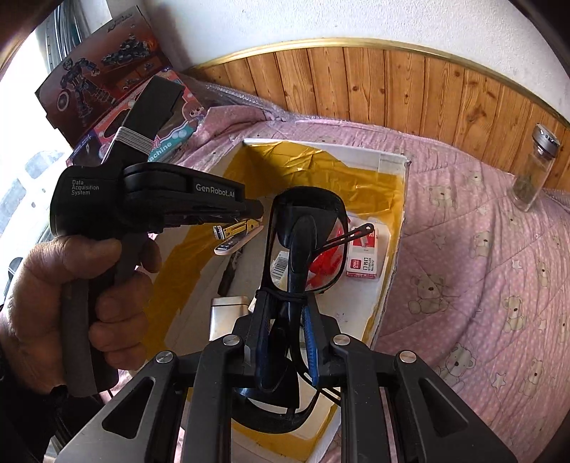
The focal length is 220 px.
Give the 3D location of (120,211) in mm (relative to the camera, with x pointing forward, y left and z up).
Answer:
(87, 83, 15)

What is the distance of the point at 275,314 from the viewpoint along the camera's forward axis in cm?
11.3

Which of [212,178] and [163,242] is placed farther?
[163,242]

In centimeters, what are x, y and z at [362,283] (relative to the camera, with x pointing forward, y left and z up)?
(25.5, -9.5, -5.2)

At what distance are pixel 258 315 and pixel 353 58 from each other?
1.742 ft

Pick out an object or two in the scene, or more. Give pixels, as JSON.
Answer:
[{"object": "glass jar", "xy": [534, 171]}]

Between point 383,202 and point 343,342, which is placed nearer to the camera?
point 343,342

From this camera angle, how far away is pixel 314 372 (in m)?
0.069

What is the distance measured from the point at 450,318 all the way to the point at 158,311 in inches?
13.95

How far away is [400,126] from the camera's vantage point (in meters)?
0.425

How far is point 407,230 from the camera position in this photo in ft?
0.932

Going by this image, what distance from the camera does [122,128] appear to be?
84 millimetres

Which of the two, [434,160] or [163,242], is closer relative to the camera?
[163,242]

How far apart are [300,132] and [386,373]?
53.5 cm

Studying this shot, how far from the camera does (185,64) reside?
519 millimetres

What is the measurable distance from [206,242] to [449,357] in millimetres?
340

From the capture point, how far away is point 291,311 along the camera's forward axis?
0.112m

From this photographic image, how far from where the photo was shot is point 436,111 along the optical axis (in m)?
0.340
